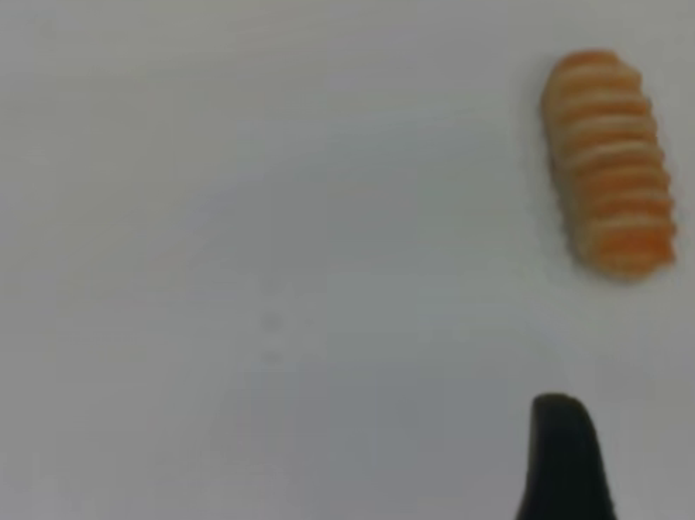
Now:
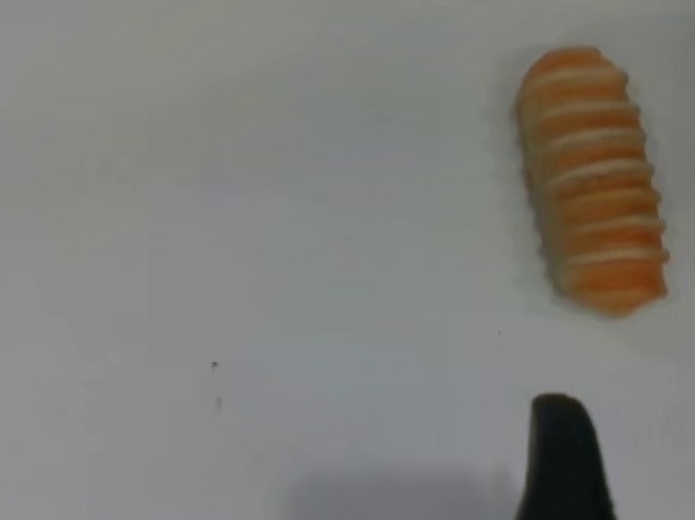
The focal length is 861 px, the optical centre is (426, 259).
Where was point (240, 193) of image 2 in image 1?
[294, 175]
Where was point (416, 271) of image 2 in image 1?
[449, 243]
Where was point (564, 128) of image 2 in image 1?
[583, 115]
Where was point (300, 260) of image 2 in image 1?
[346, 232]
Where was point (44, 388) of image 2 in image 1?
[117, 339]
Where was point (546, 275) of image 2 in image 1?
[566, 248]
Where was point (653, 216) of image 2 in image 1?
[663, 192]
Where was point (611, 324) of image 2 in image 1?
[625, 292]
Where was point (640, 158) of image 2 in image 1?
[651, 142]
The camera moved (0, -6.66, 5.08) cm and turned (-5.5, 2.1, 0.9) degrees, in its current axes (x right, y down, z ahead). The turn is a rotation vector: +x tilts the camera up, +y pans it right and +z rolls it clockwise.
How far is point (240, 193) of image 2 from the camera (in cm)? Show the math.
Match in image 1: (294, 175)
Lens distortion: small
Without the rotation = (294, 175) rotated by (5.5, -2.1, -0.9) degrees = (257, 92)
Shift in y = 92 − 193 = -101 px
Pixels from centre = 92 − 259 = -167 px
Depth = (focal length × move down − pixels from centre × move ahead) / shift = (861 × (-6.66) − (-167) × 5.08) / (-101) = (-5734.26 − (-848.36)) / (-101) = -4885.9 / (-101) = 48.4 cm
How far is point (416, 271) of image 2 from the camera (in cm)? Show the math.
Match in image 1: (449, 243)
Lens distortion: small
Without the rotation = (449, 243) rotated by (5.5, -2.1, -0.9) degrees = (417, 160)
Shift in y = 160 − 271 = -111 px
Pixels from centre = 160 − 259 = -99 px
Depth = (focal length × move down − pixels from centre × move ahead) / shift = (861 × (-6.66) − (-99) × 5.08) / (-111) = (-5734.26 − (-502.92)) / (-111) = -5231.34 / (-111) = 47.1 cm
